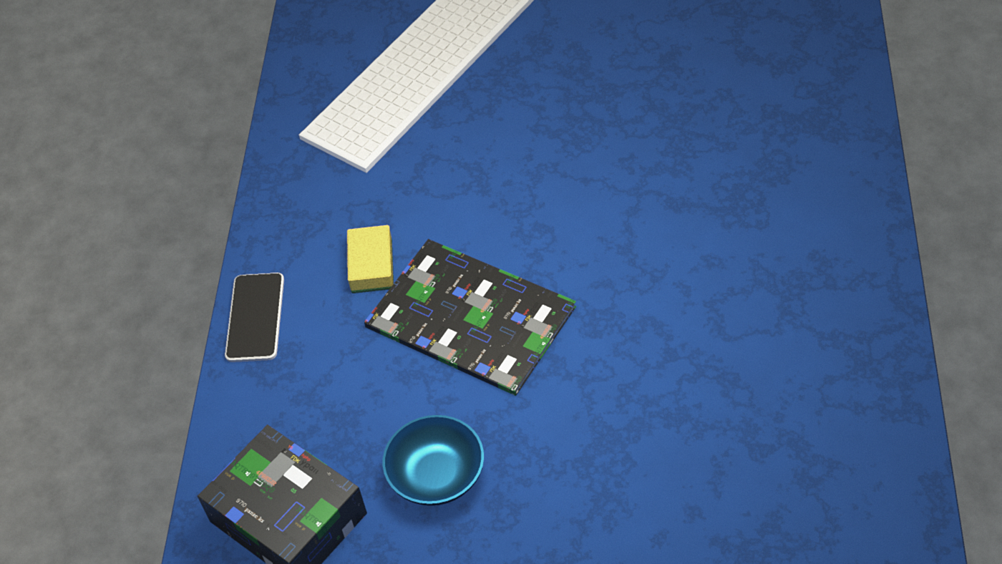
the book at pixel column 471, row 315 camera range: 2.02 meters
range to the sponge at pixel column 370, row 259: 2.07 meters
estimated depth of the point at column 862, row 301: 1.99 meters
camera-to-point at column 920, row 557 distance: 1.76 meters
